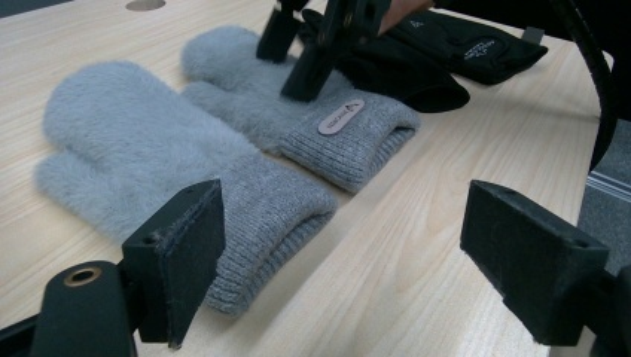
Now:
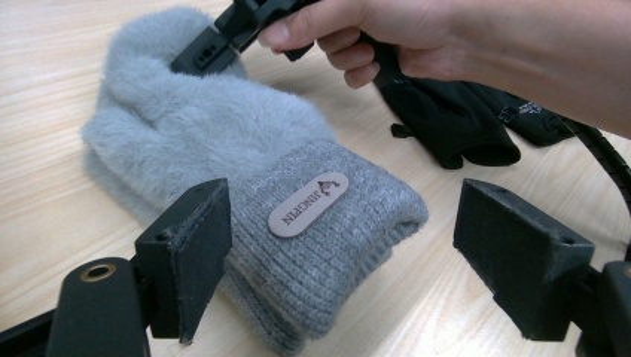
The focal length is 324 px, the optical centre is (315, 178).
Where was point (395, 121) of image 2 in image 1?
hidden
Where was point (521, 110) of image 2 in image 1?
[467, 56]
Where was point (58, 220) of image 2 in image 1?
[10, 243]
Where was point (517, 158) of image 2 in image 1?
[466, 99]
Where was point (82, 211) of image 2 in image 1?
[34, 231]
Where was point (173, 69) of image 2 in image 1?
moved
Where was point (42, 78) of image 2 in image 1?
out of view
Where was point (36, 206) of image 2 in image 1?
out of view
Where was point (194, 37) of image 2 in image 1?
moved
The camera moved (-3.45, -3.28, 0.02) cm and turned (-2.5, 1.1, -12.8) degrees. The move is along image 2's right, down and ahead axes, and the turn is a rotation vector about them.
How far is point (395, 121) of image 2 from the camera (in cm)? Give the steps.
Same point in image 1: hidden, so can't triangulate
Estimated depth ≈ 28.4 cm
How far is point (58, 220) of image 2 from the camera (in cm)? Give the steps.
Same point in image 1: (10, 243)
Lens distortion: small
With the camera's turn undone = (10, 243) rotated by (2.5, -1.1, 12.8) degrees = (-6, 159)
Parallax in x = -6 − 58 = -64 px
Pixels from centre = -6 − 315 = -321 px
Depth = (focal length × move right − pixels from centre × move ahead) / parallax = (324 × (-3.45) − (-321) × 0.02) / (-64) = (-1117.8 − (-6.42)) / (-64) = -1111.38 / (-64) = 17.4 cm
